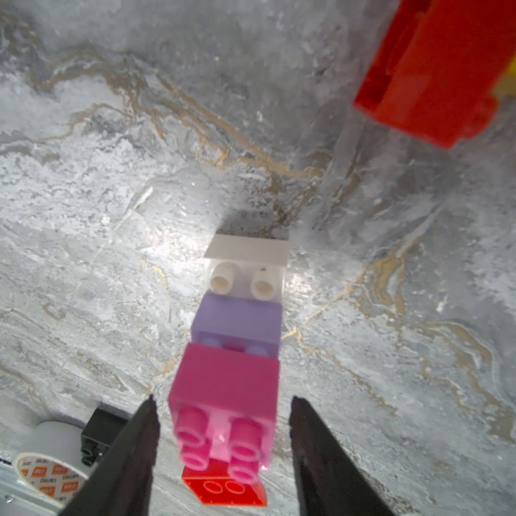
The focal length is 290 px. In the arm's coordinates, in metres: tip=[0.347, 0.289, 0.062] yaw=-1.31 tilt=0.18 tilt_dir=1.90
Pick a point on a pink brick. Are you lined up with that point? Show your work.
Pink brick: pixel (228, 392)
Spot straight below the gripper: (229, 417)
Error right in the image ~ 0.001 m
Error up in the image ~ 0.018 m
Image right, in the arm's axes = (cos(yaw), sin(yaw)) = (cos(-1.31), sin(-1.31)) = (0.258, -0.966)
Image up, in the arm's axes = (-sin(yaw), cos(yaw)) = (0.966, 0.258)
Move = error right * image right + error up * image up = 0.001 * (0.258, -0.966) + 0.018 * (0.966, 0.258) = (0.018, 0.004) m
Goal = tip + move = (0.347, 0.289) + (0.018, 0.004) = (0.365, 0.293) m
Distance to move = sqrt(0.018**2 + 0.004**2) = 0.018 m
Lined up (within 0.02 m)? 0.018 < 0.02, so yes
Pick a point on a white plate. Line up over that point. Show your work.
White plate: pixel (247, 268)
Spot straight below the gripper: (229, 417)
Error right in the image ~ 0.000 m
Error up in the image ~ 0.035 m
Image right, in the arm's axes = (cos(yaw), sin(yaw)) = (cos(-1.31), sin(-1.31)) = (0.258, -0.966)
Image up, in the arm's axes = (-sin(yaw), cos(yaw)) = (0.966, 0.258)
Move = error right * image right + error up * image up = 0.000 * (0.258, -0.966) + 0.035 * (0.966, 0.258) = (0.034, 0.009) m
Goal = tip + move = (0.347, 0.289) + (0.034, 0.009) = (0.381, 0.298) m
Distance to move = sqrt(0.034**2 + 0.009**2) = 0.035 m
Already lined up (within 0.02 m)? 0.035 >= 0.02, so no
